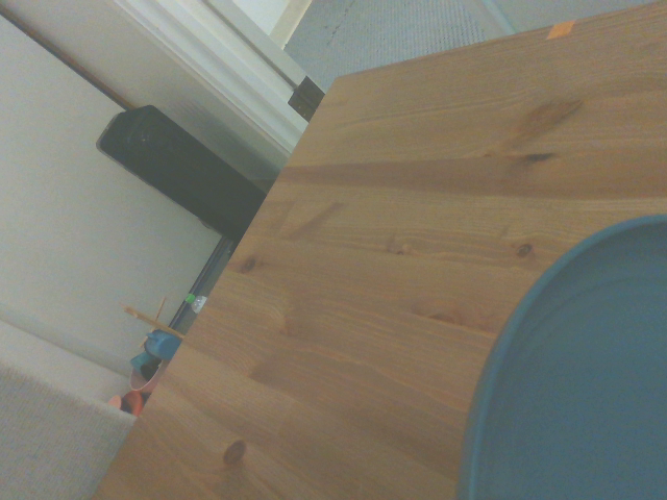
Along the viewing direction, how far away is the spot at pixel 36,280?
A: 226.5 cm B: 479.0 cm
A
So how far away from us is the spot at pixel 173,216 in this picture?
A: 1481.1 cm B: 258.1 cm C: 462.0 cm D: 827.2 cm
B
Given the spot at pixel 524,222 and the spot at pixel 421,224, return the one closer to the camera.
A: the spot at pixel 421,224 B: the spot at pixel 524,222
B
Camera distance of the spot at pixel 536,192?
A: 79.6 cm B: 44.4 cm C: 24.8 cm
B
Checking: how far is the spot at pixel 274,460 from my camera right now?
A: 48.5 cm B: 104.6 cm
A
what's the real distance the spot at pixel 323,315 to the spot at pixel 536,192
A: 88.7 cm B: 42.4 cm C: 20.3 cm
C
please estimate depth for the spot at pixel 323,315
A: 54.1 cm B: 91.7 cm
A
